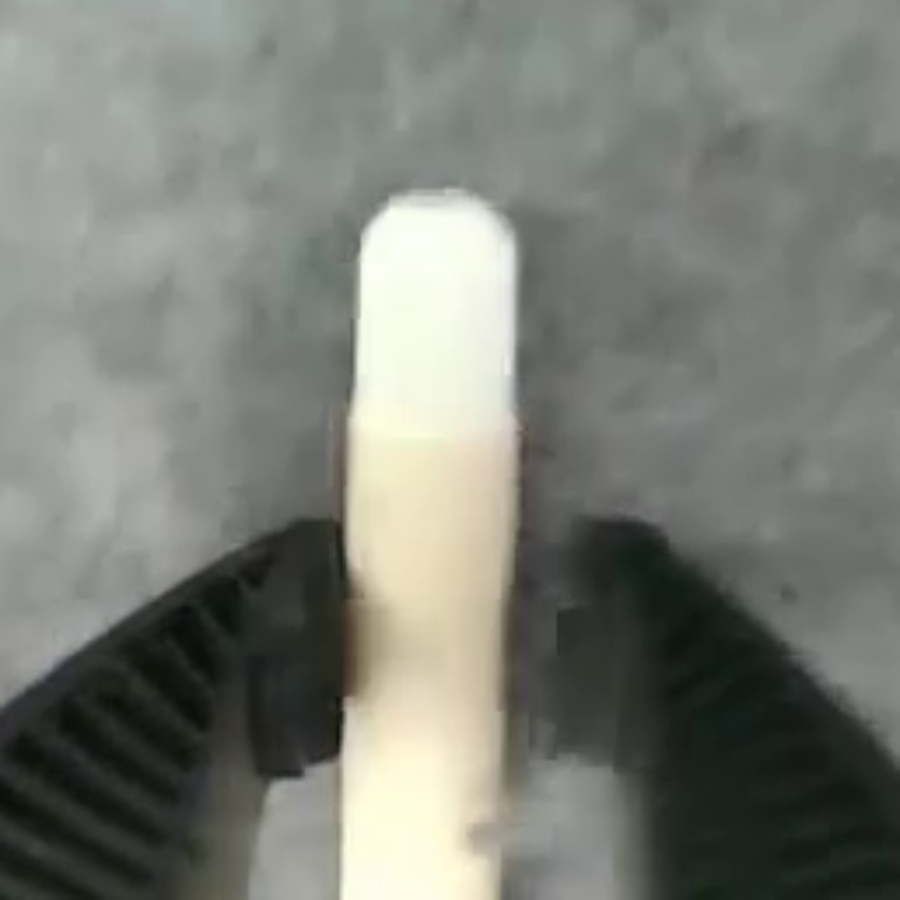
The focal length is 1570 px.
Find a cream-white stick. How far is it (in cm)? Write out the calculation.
Pixel: (432, 372)
Edge pixels: (352, 675), (503, 677)
Span in pixels = sqrt((503 - 352)^2 + (677 - 675)^2) = 151 px
True span ≈ 1.2 cm
Depth = focal length * true span / span in pixels = 1570 * 1.2 / 151 = 12.5 cm
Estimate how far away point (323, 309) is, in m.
0.119
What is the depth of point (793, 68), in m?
0.114
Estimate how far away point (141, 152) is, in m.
0.116
